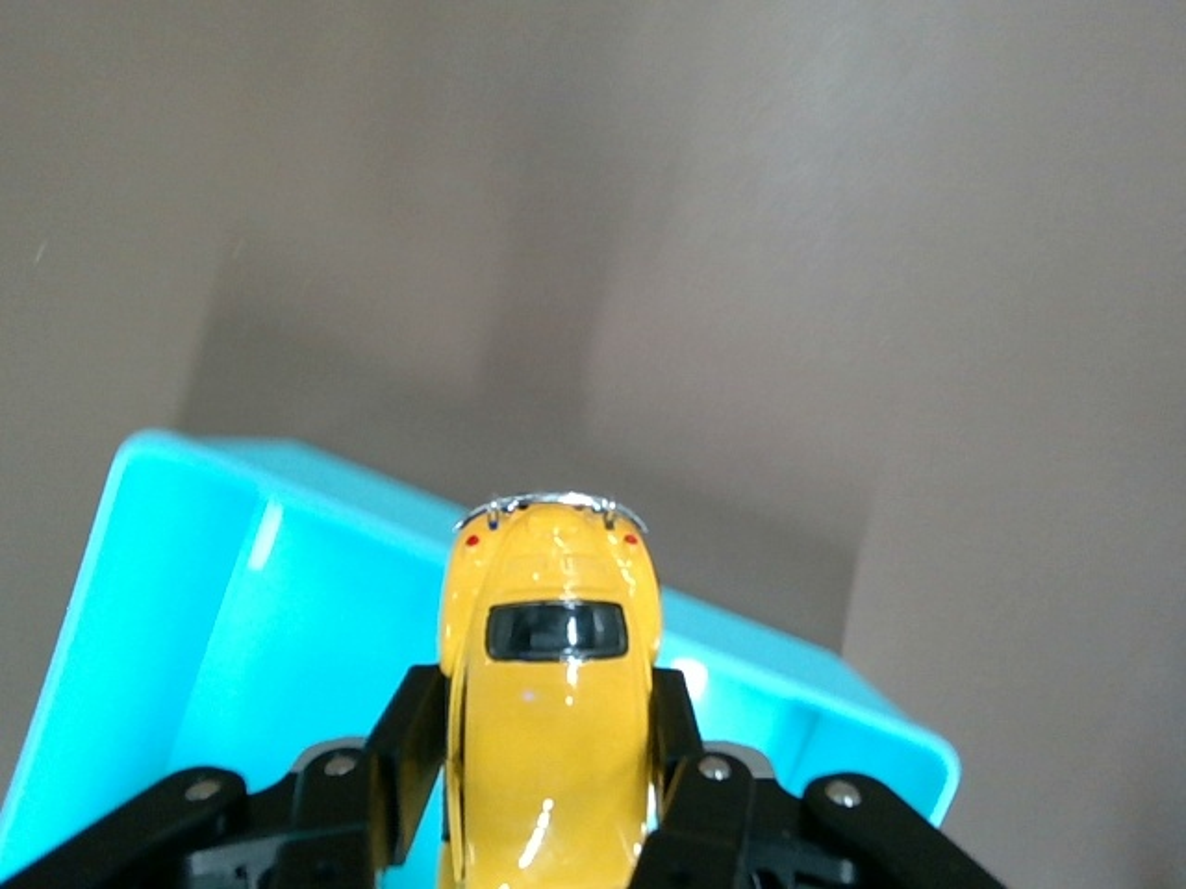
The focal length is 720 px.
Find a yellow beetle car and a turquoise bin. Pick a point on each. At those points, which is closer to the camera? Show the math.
Yellow beetle car: pixel (549, 610), depth ≈ 13.7 cm
Turquoise bin: pixel (252, 612), depth ≈ 35.8 cm
Comparison: 13.7 < 35.8
Closer to the camera: yellow beetle car
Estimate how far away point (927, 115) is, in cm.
33.0
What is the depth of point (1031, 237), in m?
0.334
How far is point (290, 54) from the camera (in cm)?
33.3
